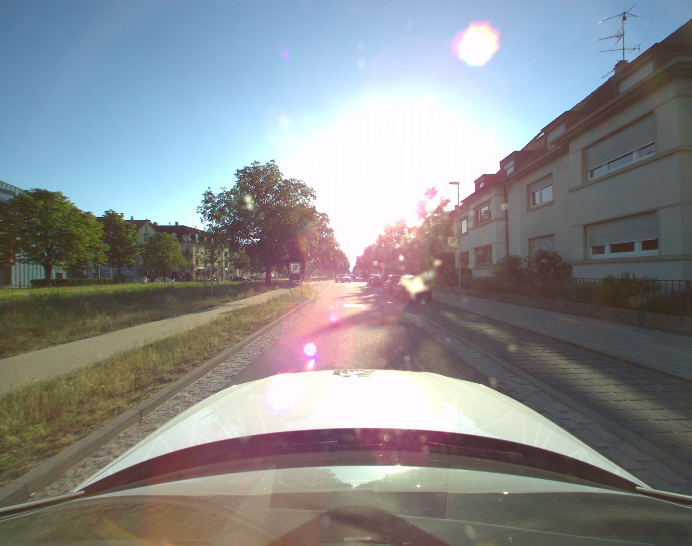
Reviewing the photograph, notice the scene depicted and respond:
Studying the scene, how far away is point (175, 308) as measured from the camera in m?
10.3

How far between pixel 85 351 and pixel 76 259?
32.3 metres

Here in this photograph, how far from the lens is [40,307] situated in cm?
953

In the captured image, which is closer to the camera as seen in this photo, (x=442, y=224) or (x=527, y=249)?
(x=527, y=249)

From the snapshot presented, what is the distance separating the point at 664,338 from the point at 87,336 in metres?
12.8

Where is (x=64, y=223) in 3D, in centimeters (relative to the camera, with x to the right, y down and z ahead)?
(-3100, -510, 2806)

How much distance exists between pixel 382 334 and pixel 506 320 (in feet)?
13.3

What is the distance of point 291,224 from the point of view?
87.0 feet

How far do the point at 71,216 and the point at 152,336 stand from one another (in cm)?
3527

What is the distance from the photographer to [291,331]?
7.21 metres

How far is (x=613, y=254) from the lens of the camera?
9.38m

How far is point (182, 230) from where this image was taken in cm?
7545

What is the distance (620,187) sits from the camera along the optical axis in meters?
8.92

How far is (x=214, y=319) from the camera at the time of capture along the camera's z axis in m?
8.79

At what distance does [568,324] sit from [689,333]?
198cm

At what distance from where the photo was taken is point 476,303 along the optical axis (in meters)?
12.0

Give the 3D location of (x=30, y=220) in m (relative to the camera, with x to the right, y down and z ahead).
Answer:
(-31.90, -5.01, 25.73)

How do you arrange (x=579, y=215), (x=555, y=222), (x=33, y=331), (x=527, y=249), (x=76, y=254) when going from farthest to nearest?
(x=76, y=254) > (x=527, y=249) > (x=555, y=222) > (x=579, y=215) > (x=33, y=331)

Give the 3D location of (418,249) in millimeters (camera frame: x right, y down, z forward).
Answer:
(8898, -2874, 34093)

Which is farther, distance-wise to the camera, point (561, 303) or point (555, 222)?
point (555, 222)

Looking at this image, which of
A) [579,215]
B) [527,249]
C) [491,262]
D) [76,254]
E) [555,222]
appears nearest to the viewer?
[579,215]

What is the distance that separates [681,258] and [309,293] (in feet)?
55.9

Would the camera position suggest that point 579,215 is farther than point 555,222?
No
